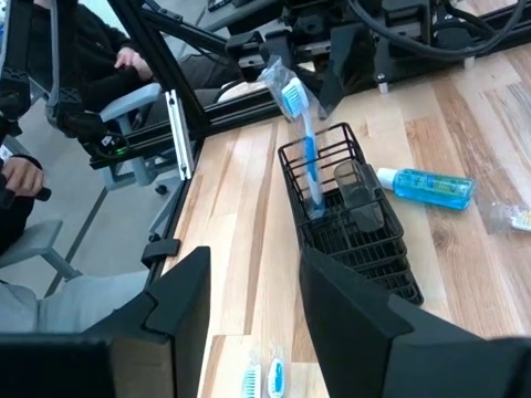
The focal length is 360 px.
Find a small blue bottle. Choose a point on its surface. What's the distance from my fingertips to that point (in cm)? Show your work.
Where the fingertips would meet: at (256, 261), depth ≈ 10.9 cm
Small blue bottle: at (428, 187), depth ≈ 35.7 cm
Ahead = object depth − fingertip depth = 35.7 − 10.9 = 24.8 cm
Right of the fingertips ≈ 19.7 cm
Down from the fingertips ≈ -3.2 cm
Straight-line distance = √(ahead² + right² + down²) = √(24.8² + 19.7² + (-3.2)²) = 31.8 cm
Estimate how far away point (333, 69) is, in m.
0.30
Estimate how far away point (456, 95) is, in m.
0.45
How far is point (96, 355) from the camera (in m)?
0.03
